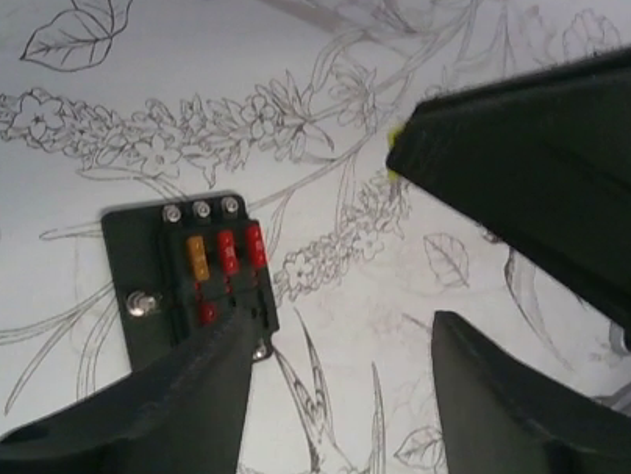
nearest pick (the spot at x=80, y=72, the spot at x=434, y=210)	The spot at x=80, y=72.
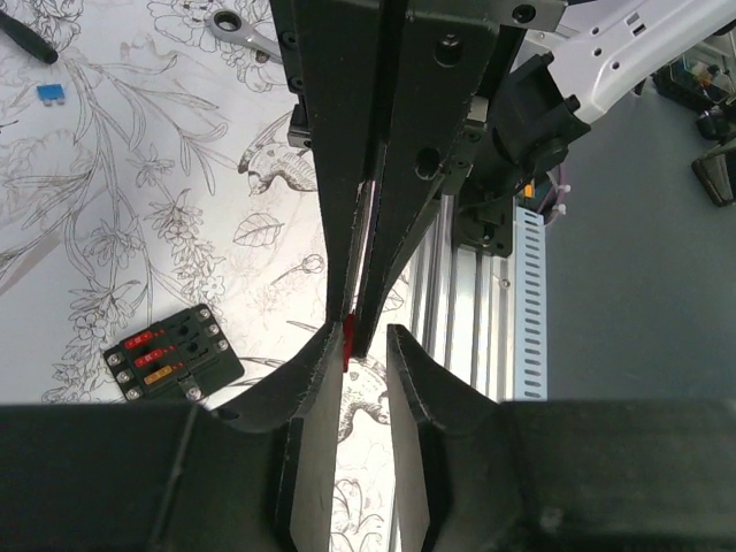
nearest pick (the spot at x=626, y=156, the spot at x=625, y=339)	The spot at x=625, y=339.
